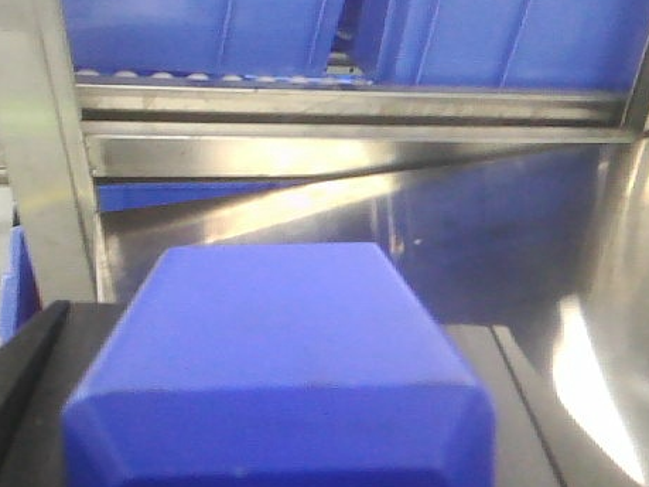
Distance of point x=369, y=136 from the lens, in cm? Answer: 65.0 cm
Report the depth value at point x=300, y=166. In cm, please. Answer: 63.2 cm
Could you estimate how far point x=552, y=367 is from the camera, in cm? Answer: 47.4 cm
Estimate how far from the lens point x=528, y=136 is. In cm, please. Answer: 72.0 cm
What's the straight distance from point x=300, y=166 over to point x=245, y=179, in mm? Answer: 52 mm
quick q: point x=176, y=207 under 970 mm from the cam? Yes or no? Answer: Yes
